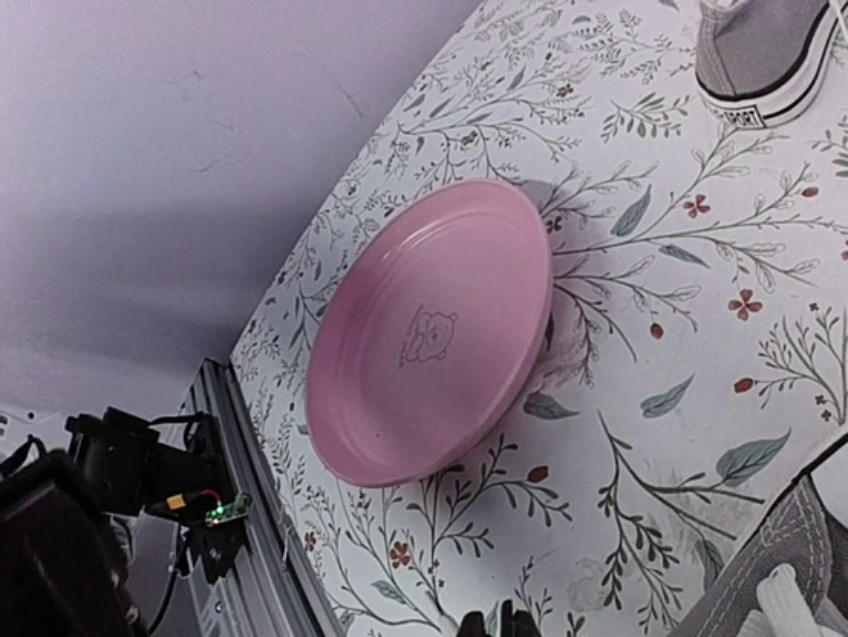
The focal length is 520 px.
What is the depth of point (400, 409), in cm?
30.9
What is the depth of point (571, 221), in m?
0.29
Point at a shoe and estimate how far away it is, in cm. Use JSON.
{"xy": [763, 49], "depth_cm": 18.7}
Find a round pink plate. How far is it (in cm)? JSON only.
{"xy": [426, 348], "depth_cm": 31.5}
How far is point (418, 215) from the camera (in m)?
0.35
